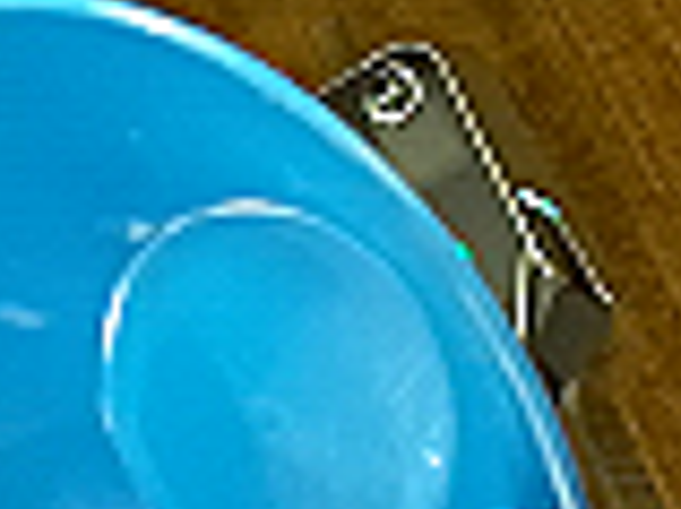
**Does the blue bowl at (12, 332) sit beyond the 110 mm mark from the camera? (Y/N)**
Y

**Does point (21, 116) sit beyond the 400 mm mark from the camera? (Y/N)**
N

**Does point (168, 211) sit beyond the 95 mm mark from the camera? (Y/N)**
Y

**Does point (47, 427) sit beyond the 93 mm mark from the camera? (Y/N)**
Y

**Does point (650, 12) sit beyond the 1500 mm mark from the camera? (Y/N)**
N

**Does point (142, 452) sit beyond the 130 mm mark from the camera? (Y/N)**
Y

